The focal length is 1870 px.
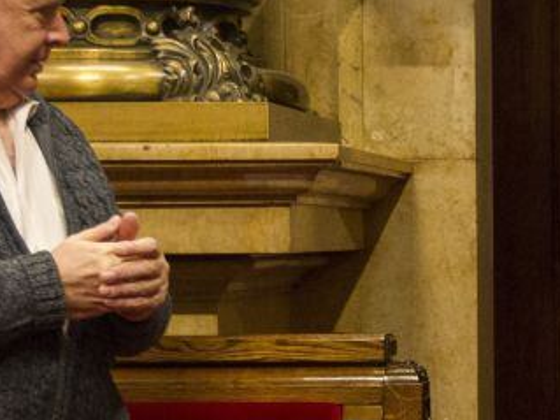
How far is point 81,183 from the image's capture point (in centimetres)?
265

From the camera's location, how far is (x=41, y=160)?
8.54 feet

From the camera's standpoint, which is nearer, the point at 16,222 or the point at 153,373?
the point at 16,222

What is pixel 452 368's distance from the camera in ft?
13.3

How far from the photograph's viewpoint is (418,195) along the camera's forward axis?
4091 millimetres

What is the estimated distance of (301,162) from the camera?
3305 mm

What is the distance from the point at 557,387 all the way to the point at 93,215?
224 centimetres

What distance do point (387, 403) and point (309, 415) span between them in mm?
137

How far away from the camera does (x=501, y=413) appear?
4.67 metres

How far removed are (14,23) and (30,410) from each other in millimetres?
511

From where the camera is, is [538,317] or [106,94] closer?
[106,94]

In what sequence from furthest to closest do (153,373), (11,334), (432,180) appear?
(432,180), (153,373), (11,334)

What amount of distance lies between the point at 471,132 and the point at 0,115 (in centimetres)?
169

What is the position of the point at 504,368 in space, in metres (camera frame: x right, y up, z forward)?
(0.56, -0.39, 4.65)

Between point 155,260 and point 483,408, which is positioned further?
point 483,408

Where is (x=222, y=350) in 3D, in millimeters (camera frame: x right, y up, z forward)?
(-99, -241, 3223)

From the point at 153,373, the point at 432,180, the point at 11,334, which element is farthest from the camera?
the point at 432,180

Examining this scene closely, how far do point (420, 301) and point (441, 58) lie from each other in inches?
21.1

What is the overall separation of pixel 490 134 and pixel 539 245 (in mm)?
332

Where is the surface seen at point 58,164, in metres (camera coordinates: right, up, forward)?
(-0.31, 0.06, 2.63)

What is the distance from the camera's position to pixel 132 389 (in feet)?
10.5

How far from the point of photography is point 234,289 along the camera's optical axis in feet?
11.8

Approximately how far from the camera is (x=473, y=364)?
4.03 m
